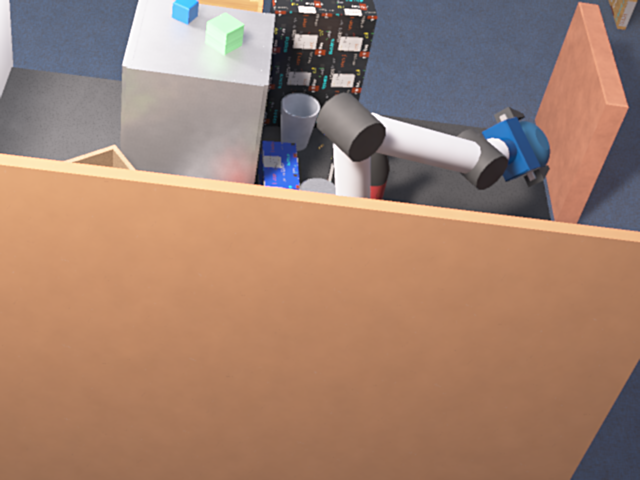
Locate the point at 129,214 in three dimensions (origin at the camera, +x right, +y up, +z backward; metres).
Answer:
(-0.256, 0.034, -1.461)

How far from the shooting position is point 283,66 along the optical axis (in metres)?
2.113

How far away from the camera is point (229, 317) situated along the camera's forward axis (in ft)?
5.275

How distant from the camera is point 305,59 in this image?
2.107m

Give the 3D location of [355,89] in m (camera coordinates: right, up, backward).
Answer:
(0.071, 0.301, -2.177)

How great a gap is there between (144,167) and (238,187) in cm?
53.3

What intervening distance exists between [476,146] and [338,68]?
1.469 ft

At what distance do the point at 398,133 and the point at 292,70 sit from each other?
53.4 cm

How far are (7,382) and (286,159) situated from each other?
2.147ft

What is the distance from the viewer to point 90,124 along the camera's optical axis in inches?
84.29

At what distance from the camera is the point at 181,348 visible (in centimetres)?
166.1

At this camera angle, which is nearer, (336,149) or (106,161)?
(336,149)

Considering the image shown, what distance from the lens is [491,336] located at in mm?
1629

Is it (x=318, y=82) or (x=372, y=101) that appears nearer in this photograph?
(x=318, y=82)

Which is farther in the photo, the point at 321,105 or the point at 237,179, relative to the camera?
the point at 321,105

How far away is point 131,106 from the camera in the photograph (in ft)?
6.004

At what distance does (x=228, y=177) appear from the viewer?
1939 millimetres
